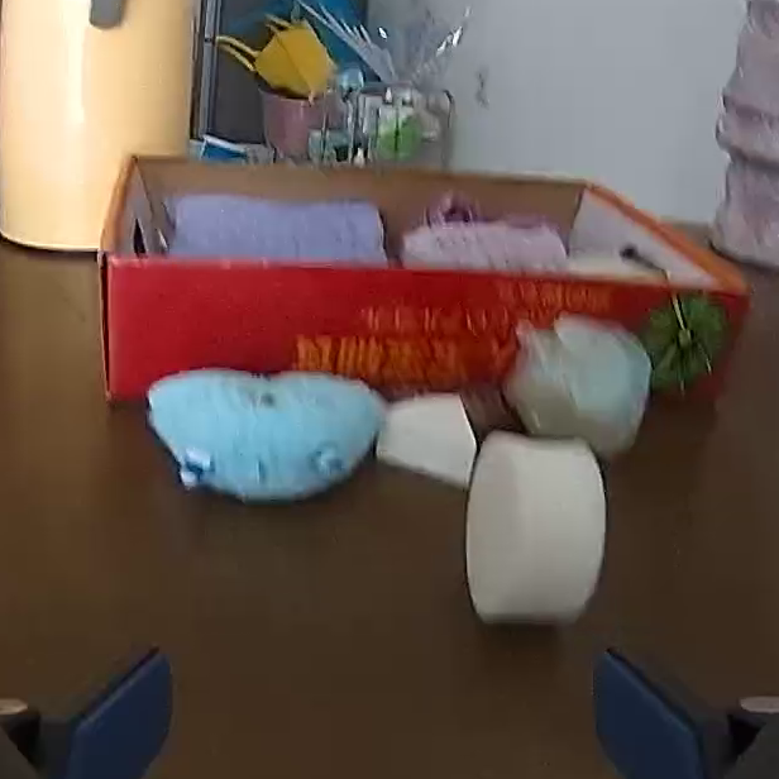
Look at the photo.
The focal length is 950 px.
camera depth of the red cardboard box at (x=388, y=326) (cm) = 42
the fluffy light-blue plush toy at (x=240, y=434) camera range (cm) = 34
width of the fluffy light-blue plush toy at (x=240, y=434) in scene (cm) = 5
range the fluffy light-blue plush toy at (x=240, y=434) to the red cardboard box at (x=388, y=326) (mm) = 111
